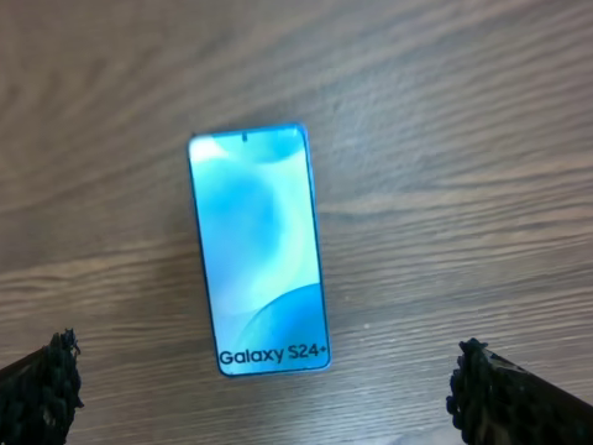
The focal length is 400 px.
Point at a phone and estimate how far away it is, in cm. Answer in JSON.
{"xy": [252, 183], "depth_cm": 25.0}
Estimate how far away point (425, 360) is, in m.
0.265
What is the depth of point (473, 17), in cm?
24.2
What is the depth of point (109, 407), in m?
0.282
